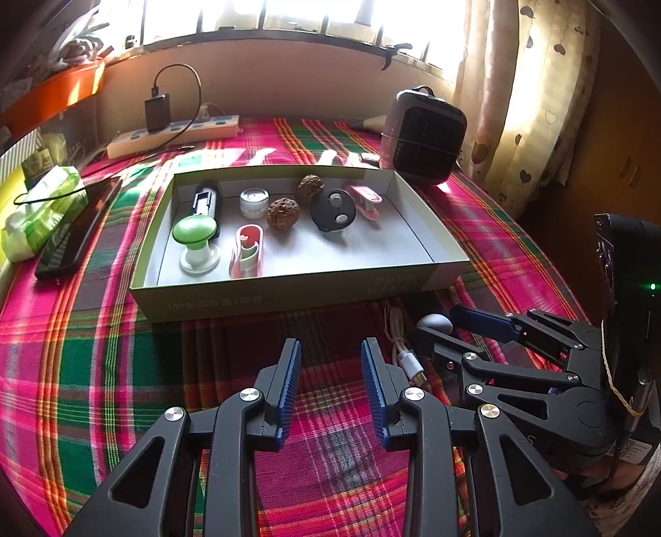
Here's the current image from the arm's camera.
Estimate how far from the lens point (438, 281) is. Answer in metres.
~0.192 m
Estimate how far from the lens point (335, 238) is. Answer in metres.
~0.222 m
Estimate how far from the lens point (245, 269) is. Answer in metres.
~0.168 m
